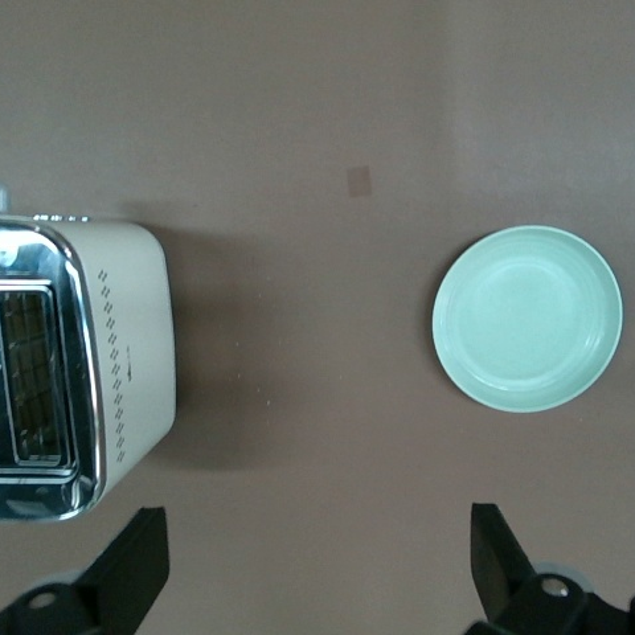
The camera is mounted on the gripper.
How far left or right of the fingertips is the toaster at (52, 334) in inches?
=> Left 8.7 inches
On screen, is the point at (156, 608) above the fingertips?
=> No
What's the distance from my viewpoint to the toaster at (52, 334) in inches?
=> About 15.4 inches
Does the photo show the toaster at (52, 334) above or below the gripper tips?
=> Above
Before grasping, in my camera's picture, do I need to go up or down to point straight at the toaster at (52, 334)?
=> Up
